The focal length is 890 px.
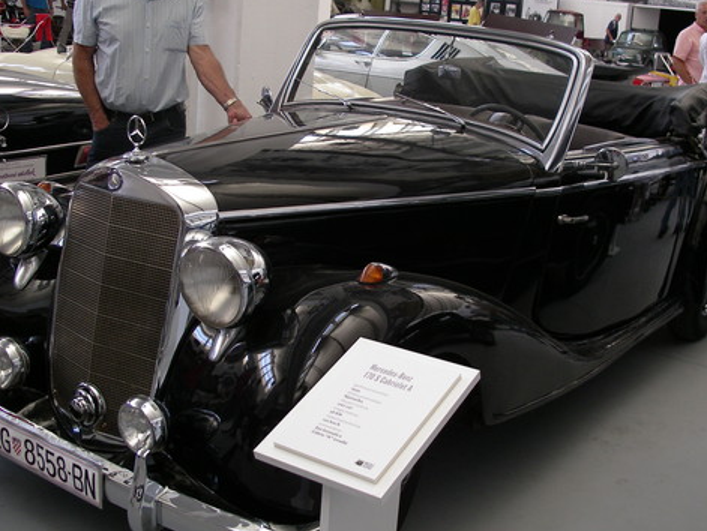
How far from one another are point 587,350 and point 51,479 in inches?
82.6

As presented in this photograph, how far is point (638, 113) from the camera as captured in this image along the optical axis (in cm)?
453

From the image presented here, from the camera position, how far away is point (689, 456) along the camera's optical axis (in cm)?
348

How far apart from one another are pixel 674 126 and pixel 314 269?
2533 mm

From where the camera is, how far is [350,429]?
1.69m

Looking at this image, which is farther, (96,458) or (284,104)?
(284,104)

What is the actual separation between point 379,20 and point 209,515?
232 cm

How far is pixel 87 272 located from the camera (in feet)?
8.53

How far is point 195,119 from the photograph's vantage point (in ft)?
23.0

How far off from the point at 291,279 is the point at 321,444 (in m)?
0.96

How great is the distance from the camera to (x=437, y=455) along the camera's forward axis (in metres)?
3.32

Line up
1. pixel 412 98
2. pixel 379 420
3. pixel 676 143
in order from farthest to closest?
pixel 676 143 → pixel 412 98 → pixel 379 420

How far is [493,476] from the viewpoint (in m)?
3.19

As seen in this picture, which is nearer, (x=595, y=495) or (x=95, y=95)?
(x=595, y=495)

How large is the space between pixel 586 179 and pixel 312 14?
3.96 meters

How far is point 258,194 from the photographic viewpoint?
2653 mm

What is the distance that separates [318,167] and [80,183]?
29.0 inches

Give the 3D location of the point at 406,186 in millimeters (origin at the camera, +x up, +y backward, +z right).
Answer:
(259, -2936, 173)

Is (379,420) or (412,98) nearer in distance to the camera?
(379,420)

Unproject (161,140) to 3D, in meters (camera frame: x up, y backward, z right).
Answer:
(0.59, -4.19, -0.90)

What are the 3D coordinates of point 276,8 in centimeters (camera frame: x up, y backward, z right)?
(192, -668, -57)

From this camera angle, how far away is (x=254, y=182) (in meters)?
2.69

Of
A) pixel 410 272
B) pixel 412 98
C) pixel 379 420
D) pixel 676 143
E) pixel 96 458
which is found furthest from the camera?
pixel 676 143
